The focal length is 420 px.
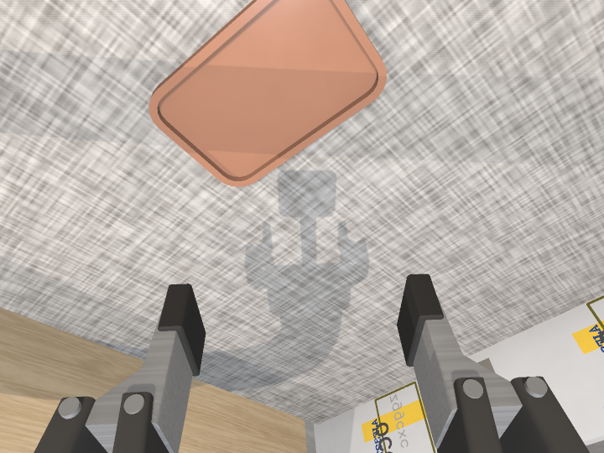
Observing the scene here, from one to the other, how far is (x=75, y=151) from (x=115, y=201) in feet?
0.215

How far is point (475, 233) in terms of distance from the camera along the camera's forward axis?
517mm

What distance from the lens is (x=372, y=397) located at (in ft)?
2.643

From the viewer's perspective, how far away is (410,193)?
466 millimetres

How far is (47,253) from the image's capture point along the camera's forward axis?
0.489m

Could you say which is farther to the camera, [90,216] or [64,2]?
[90,216]

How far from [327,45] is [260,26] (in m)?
0.056

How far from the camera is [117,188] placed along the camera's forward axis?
0.433 meters

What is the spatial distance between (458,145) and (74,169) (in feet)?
1.250

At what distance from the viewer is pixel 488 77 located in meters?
0.380

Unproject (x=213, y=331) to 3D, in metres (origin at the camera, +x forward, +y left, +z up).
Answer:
(0.620, 0.129, -0.154)

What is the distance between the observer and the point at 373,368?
2.395 ft

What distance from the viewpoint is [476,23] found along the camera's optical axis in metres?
0.347

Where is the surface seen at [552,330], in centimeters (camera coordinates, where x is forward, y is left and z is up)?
(65.2, -38.5, -15.9)

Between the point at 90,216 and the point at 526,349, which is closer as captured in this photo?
the point at 90,216

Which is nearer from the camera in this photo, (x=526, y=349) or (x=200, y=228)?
(x=200, y=228)

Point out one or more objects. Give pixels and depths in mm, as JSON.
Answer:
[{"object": "tray", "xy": [268, 86], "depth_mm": 368}]

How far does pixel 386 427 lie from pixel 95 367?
0.505 m
